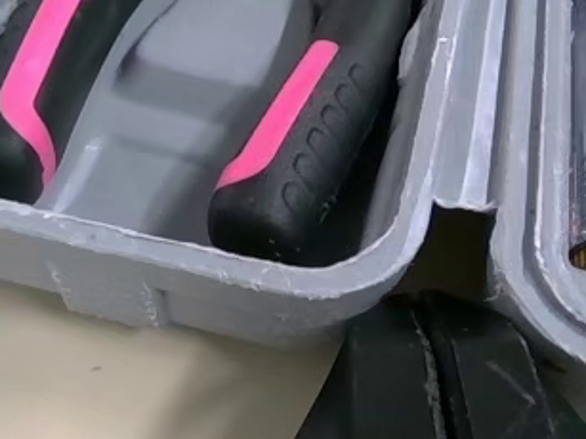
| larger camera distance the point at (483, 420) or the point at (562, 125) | the point at (562, 125) |
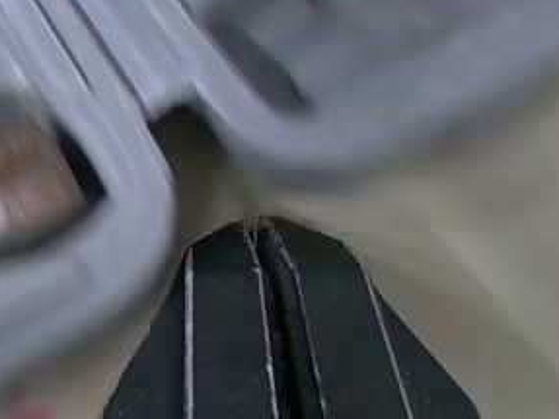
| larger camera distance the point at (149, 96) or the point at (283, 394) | the point at (149, 96) |
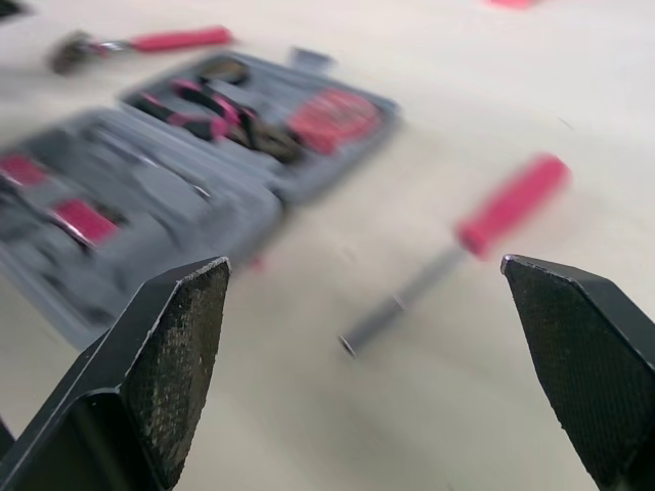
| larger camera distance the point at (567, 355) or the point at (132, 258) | the point at (132, 258) |
